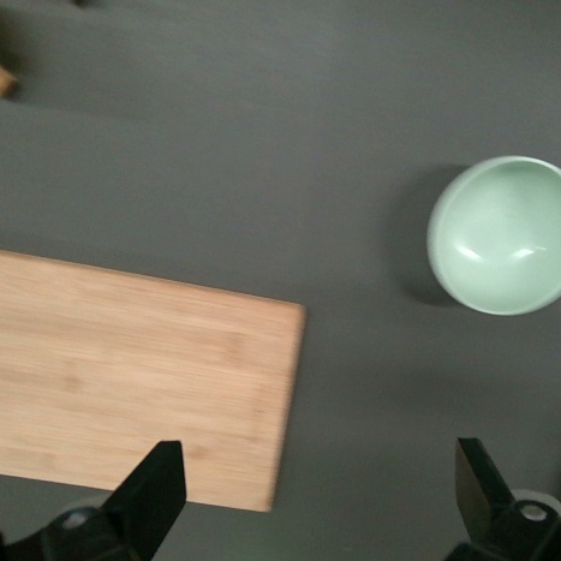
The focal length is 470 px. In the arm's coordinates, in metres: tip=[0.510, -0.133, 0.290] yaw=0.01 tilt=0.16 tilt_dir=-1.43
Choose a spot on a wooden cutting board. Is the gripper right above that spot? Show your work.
Wooden cutting board: at (91, 365)
Where the gripper would land: (333, 281)
Error right in the image ≈ -0.241 m
Error up in the image ≈ -0.077 m
Image right, in the arm's axes = (cos(yaw), sin(yaw)) = (cos(0.01), sin(0.01)) = (1.000, 0.010)
Image up, in the arm's axes = (-sin(yaw), cos(yaw)) = (-0.010, 1.000)
Move = error right × image right + error up × image up = -0.241 × (1.000, 0.010) + (-0.077) × (-0.010, 1.000) = (-0.240, -0.079) m
Goal = tip + move = (0.510, -0.133) + (-0.240, -0.079) = (0.270, -0.212) m
Length of the move = √((-0.240)² + (-0.079)²) = 0.253 m
Lined up (within 0.02 m)? 0.253 ≥ 0.02, so no
